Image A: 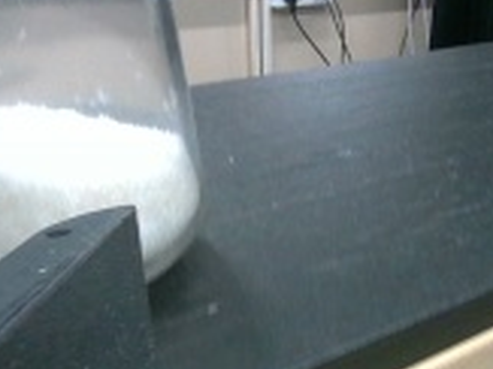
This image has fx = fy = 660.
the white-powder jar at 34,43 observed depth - 6 inches
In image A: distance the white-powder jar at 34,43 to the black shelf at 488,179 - 6 inches
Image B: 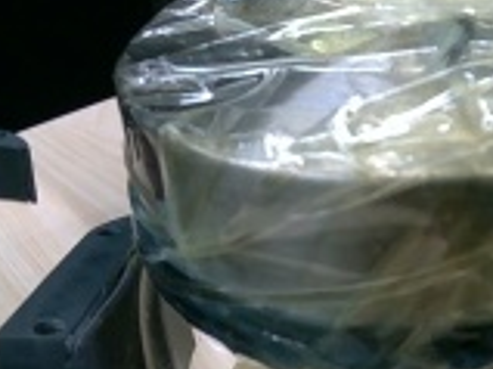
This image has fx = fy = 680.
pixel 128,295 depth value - 3 inches
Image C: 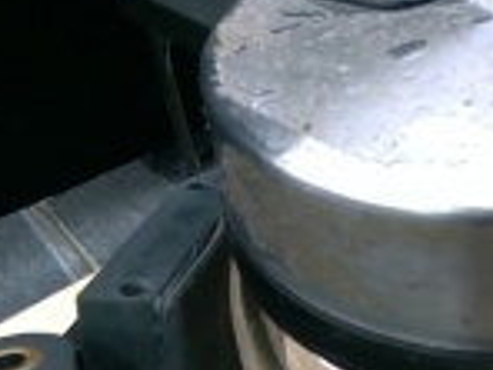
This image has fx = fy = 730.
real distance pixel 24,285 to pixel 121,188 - 10 inches
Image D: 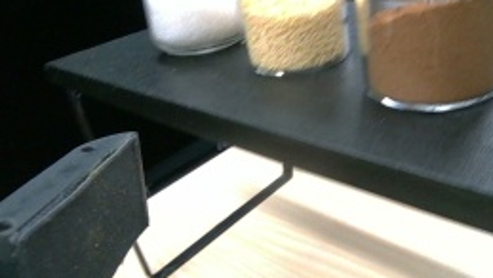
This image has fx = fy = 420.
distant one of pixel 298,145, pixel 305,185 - pixel 305,185
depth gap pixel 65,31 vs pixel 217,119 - 37 inches
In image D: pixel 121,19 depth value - 49 inches
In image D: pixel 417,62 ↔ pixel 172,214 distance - 16 inches
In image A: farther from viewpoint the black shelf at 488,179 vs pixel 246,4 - pixel 246,4
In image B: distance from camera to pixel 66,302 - 3 inches
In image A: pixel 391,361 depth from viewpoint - 6 inches
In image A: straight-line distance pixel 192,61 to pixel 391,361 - 62 inches
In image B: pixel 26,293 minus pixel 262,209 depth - 11 inches
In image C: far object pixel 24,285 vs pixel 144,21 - pixel 24,285
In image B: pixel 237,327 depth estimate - 2 inches
